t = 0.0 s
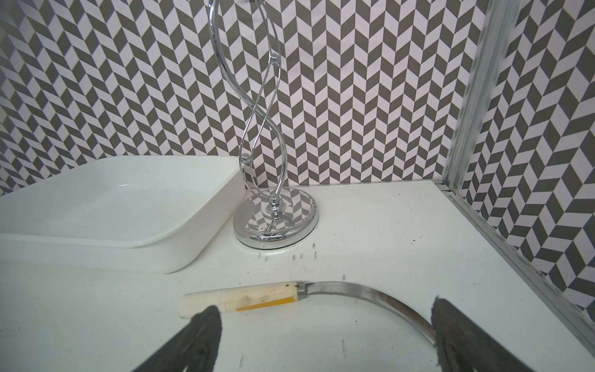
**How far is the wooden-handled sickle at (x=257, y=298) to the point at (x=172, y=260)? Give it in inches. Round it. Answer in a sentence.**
The estimated distance from the point at (x=172, y=260) to the wooden-handled sickle at (x=257, y=298) is 5 inches.

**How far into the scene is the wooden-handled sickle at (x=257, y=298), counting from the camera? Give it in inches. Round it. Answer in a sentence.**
The wooden-handled sickle at (x=257, y=298) appears at a camera distance of 9 inches.

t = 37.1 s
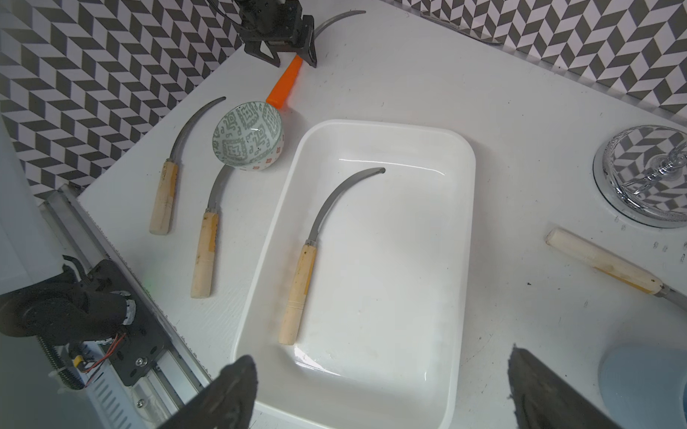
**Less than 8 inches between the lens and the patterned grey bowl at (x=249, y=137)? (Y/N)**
N

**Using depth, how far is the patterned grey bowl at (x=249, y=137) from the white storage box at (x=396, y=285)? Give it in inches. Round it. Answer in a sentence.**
The real-world distance between the patterned grey bowl at (x=249, y=137) and the white storage box at (x=396, y=285) is approximately 14 inches.

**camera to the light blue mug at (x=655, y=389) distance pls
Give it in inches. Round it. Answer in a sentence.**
Measured from the camera, the light blue mug at (x=655, y=389) is 9 inches away.

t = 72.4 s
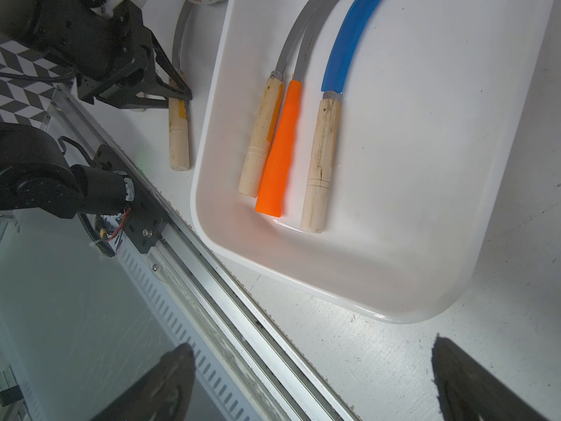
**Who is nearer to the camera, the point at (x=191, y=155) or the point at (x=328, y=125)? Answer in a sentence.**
The nearer to the camera, of the point at (x=191, y=155) and the point at (x=328, y=125), is the point at (x=328, y=125).

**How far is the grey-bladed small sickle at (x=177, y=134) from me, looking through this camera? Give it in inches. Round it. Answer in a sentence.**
The estimated depth of the grey-bladed small sickle at (x=177, y=134) from the camera is 13 inches.

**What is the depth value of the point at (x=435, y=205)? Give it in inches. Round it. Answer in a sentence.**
The z-distance from the camera to the point at (x=435, y=205) is 8 inches.

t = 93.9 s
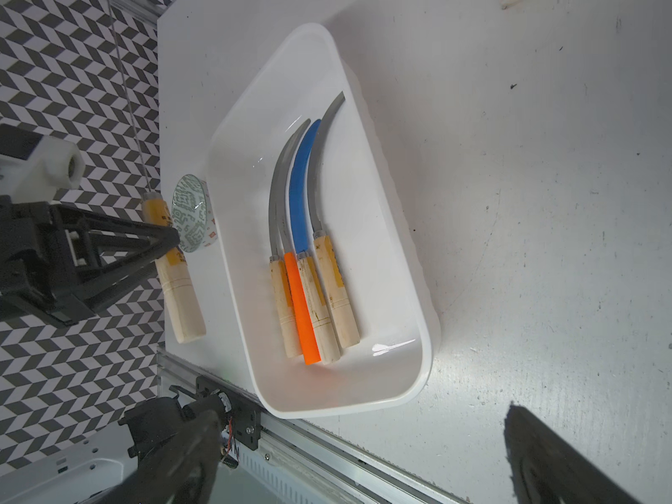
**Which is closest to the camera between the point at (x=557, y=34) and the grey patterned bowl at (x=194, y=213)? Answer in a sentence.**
Between the point at (x=557, y=34) and the grey patterned bowl at (x=194, y=213), the lens is nearest to the point at (x=557, y=34).

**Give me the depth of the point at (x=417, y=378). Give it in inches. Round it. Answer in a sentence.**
The point at (x=417, y=378) appears at a camera distance of 8 inches.

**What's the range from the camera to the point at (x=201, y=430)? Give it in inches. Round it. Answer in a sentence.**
The depth of the point at (x=201, y=430) is 3 inches.

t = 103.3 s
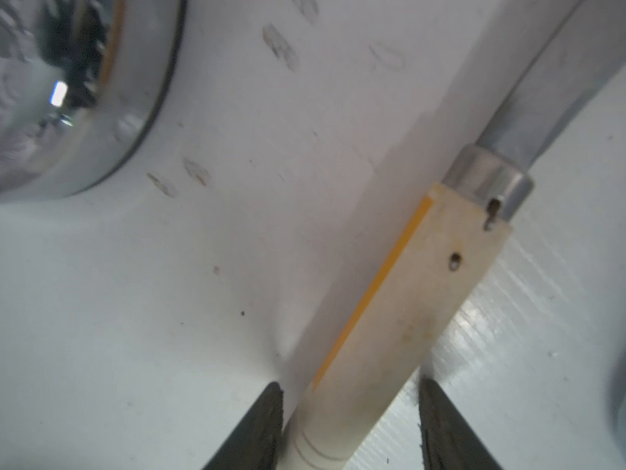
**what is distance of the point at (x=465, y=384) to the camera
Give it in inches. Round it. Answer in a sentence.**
Judging by eye, the point at (x=465, y=384) is 3 inches from the camera.

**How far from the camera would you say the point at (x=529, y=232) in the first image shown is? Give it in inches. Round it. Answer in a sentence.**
The distance from the camera to the point at (x=529, y=232) in the first image shown is 12 inches.

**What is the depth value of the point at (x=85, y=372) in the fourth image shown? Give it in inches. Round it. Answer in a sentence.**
The z-distance from the camera to the point at (x=85, y=372) in the fourth image shown is 23 inches.

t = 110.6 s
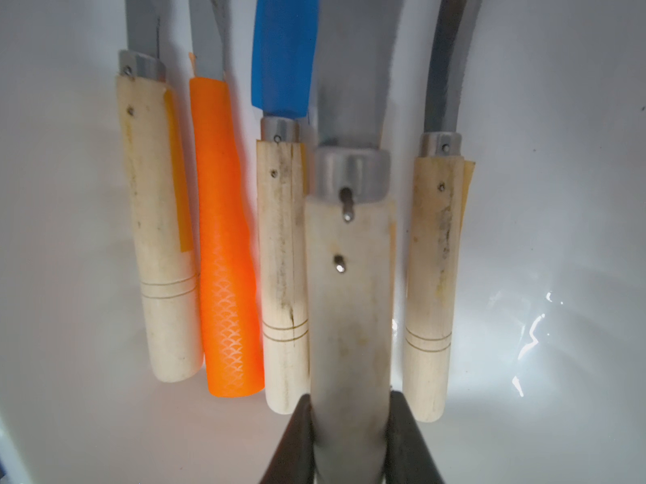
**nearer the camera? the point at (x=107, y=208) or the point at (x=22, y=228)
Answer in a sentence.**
Comparing the point at (x=107, y=208) and the point at (x=22, y=228), the smaller distance from the camera belongs to the point at (x=22, y=228).

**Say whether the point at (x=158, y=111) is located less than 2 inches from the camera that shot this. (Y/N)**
N

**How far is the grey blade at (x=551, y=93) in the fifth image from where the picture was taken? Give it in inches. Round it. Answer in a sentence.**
In camera coordinates, the grey blade at (x=551, y=93) in the fifth image has a depth of 2 inches.

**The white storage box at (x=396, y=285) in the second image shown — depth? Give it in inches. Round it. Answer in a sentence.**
In camera coordinates, the white storage box at (x=396, y=285) in the second image shown has a depth of 13 inches.

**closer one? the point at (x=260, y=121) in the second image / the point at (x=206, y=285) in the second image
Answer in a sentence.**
Checking the point at (x=260, y=121) in the second image against the point at (x=206, y=285) in the second image, the one with less depth is the point at (x=206, y=285) in the second image.

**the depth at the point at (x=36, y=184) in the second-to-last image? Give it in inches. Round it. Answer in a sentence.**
The point at (x=36, y=184) in the second-to-last image lies at roughly 3 inches from the camera.

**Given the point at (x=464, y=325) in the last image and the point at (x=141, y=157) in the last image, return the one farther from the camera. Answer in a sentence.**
Seen from the camera, of the point at (x=464, y=325) in the last image and the point at (x=141, y=157) in the last image the further one is the point at (x=464, y=325) in the last image.

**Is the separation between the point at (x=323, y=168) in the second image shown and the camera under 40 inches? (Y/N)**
Y

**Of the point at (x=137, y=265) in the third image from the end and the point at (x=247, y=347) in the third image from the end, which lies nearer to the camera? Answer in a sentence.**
When the point at (x=137, y=265) in the third image from the end and the point at (x=247, y=347) in the third image from the end are compared by distance to the camera, the closer is the point at (x=137, y=265) in the third image from the end.

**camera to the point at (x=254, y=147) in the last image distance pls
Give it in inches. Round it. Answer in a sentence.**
From the lens, the point at (x=254, y=147) in the last image is about 5 inches away.

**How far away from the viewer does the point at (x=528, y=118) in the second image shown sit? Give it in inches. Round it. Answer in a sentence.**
The camera sees the point at (x=528, y=118) in the second image shown at a depth of 15 inches.

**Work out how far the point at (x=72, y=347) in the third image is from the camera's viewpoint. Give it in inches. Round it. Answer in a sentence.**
The scene depth at the point at (x=72, y=347) in the third image is 16 inches.

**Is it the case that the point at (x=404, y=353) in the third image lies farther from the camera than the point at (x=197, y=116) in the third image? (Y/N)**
N

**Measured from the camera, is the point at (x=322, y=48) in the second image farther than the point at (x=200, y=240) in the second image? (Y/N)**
Y

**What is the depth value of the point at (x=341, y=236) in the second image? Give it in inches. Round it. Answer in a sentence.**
The range from the camera to the point at (x=341, y=236) in the second image is 15 inches.

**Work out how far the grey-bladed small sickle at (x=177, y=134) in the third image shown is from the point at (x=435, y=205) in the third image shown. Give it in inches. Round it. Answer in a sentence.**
The direct distance between the grey-bladed small sickle at (x=177, y=134) in the third image shown and the point at (x=435, y=205) in the third image shown works out to 12 inches.

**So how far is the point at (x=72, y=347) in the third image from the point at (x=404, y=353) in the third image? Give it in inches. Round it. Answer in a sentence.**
The estimated distance from the point at (x=404, y=353) in the third image to the point at (x=72, y=347) in the third image is 20 inches.

